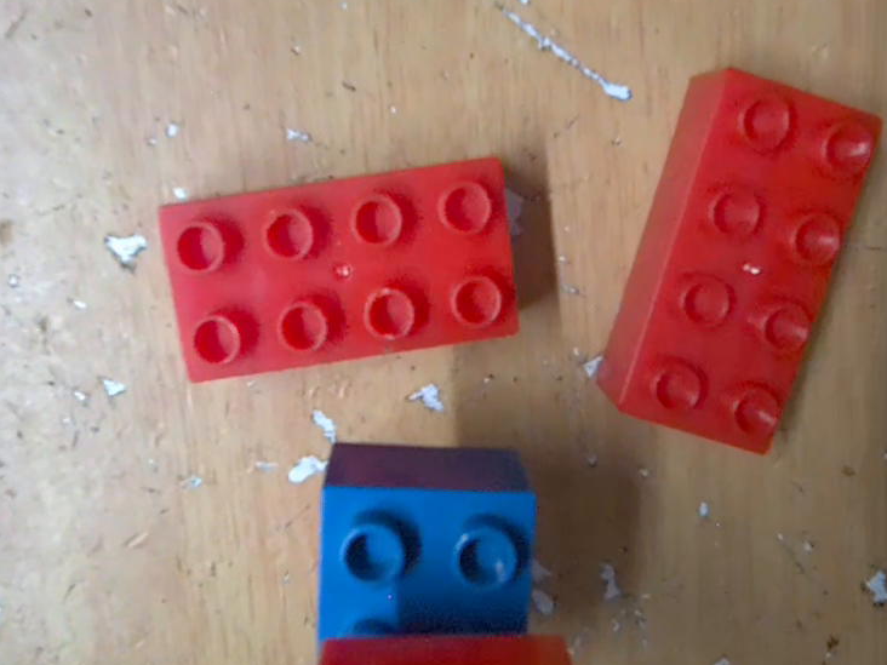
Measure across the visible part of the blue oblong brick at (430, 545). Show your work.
Physical span: about 3.0 cm
Opposite edges: (322, 541), (533, 550)
Span in the image = sqrt((533 - 322)^2 + (550 - 541)^2) = 211 px
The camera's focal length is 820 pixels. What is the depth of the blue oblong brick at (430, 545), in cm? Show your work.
Distance = focal length * physical span / span in the image = 820 * 3.0 / 211 = 11.7 cm
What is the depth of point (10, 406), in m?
0.171
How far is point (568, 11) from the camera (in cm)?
16.2
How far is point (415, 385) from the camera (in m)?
0.173
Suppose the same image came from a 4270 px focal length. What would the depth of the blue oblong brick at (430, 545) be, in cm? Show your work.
Distance = focal length * physical span / span in the image = 4270 * 3.0 / 211 = 60.7 cm
